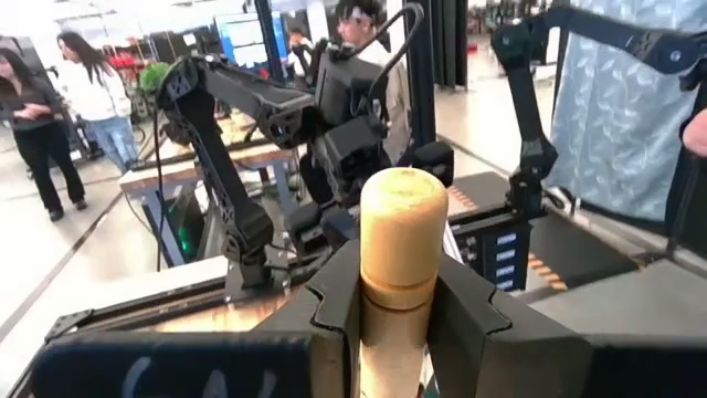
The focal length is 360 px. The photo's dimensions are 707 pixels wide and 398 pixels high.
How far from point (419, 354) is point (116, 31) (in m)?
4.586

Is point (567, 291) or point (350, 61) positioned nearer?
point (350, 61)

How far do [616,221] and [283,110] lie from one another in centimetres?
228.8

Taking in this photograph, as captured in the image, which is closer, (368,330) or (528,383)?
(528,383)

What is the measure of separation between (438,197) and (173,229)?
1.878 m

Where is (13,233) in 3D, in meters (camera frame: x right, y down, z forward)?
(-3.192, 0.297, 3.302)

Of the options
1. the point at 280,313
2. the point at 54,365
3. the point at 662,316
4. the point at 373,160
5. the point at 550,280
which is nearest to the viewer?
the point at 54,365

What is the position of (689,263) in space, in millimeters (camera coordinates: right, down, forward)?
(1626, 300, 1722)

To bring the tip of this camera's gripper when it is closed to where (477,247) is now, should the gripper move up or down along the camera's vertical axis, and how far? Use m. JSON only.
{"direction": "down", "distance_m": 0.078}

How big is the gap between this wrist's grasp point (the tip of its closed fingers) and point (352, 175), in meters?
0.259

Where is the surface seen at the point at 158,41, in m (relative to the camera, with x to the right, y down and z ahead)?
(-1.997, -1.623, 3.582)

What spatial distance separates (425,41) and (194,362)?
0.627m

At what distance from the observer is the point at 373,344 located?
8.5 cm

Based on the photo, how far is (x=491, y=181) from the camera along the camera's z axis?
2.829 metres

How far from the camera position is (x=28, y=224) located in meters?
3.447

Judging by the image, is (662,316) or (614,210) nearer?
(662,316)

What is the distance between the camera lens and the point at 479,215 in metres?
0.806

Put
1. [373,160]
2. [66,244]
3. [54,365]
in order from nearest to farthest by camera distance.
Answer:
[54,365] < [373,160] < [66,244]

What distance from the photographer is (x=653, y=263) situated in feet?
5.815

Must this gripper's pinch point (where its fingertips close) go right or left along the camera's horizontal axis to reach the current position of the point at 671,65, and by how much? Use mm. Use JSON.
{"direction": "right", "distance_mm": 483}

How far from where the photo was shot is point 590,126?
2.026 meters

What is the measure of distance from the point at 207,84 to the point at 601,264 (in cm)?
202.6

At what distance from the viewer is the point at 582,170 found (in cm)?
214.4

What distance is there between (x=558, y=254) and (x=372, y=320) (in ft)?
7.130

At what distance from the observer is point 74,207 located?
369.5cm

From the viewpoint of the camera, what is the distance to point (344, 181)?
1.202 feet

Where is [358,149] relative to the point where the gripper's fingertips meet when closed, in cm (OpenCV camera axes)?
(-0.8, -6.7, 22.3)
